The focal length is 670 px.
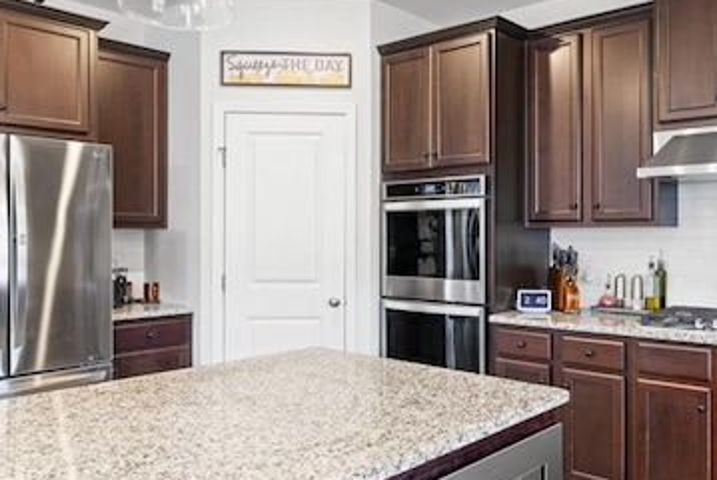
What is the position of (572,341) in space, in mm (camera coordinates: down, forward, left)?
(485, 3092, -1027)

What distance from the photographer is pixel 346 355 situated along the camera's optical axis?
2264mm

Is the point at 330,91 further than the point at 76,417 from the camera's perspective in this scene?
Yes

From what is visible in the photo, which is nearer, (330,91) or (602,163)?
(602,163)

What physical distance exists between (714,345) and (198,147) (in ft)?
9.65

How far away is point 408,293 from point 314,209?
0.74m

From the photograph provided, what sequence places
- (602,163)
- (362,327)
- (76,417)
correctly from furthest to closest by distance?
(362,327) > (602,163) > (76,417)

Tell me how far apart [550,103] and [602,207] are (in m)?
0.65

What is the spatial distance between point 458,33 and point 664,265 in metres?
1.66

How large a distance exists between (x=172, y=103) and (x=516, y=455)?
3.38m

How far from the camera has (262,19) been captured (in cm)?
401

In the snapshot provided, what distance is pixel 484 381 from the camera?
1.84 metres

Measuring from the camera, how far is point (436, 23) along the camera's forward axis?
4.35 metres

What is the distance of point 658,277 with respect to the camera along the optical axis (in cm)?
335

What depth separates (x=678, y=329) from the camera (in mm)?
2753

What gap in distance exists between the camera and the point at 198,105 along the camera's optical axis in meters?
4.03

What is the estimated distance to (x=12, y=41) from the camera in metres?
3.42

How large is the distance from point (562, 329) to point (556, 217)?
2.26ft

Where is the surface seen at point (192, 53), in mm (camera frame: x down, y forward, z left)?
(-1090, 4067, 946)

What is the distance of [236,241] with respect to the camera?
157 inches

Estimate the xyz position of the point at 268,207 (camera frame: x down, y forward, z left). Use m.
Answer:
(-0.19, 3.98, 0.50)

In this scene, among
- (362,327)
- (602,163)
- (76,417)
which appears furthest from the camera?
(362,327)

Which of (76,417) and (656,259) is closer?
(76,417)
